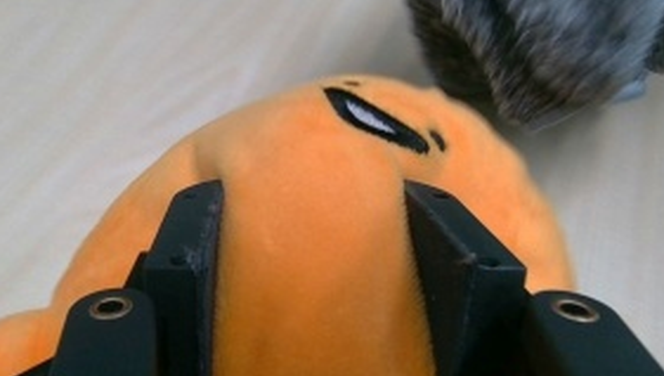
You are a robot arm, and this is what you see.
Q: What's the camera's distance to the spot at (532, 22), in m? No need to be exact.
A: 0.19 meters
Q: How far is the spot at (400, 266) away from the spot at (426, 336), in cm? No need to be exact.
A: 1 centimeter
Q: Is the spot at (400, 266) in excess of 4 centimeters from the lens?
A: yes
